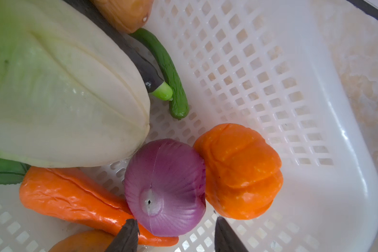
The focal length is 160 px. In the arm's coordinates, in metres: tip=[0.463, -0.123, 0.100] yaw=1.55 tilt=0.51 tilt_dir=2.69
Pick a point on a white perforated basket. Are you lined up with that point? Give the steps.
White perforated basket: at (315, 124)
Going straight down, the gripper lands at: (168, 216)
Gap right in the picture: about 0.107 m
Gap up in the picture: about 0.058 m
Picture right, in the arm's axes = (cos(yaw), sin(yaw)) = (cos(1.55), sin(1.55)) = (0.021, 1.000)
Picture up, in the arm's axes = (-sin(yaw), cos(yaw)) = (-1.000, 0.021)
Move = gap right * picture right + gap up * picture up = 0.107 * (0.021, 1.000) + 0.058 * (-1.000, 0.021) = (-0.056, 0.108) m
New position = tip + move = (0.463, -0.123) + (-0.056, 0.108) = (0.407, -0.015) m
Distance to move = sqrt((-0.056)^2 + 0.108^2) = 0.122 m
Lined up (within 0.02 m)? 0.122 >= 0.02, so no
